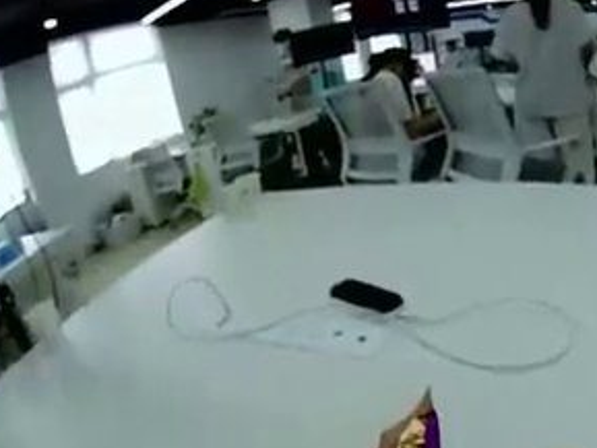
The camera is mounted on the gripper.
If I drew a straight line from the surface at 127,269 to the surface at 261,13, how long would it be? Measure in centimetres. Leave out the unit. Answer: 468
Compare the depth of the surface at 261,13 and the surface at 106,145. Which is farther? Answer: surface at 261,13
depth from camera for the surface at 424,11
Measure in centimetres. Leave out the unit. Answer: 254
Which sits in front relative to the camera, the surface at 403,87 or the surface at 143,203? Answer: surface at 403,87
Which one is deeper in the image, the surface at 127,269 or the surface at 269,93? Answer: surface at 269,93
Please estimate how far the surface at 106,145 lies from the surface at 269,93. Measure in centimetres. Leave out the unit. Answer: 266
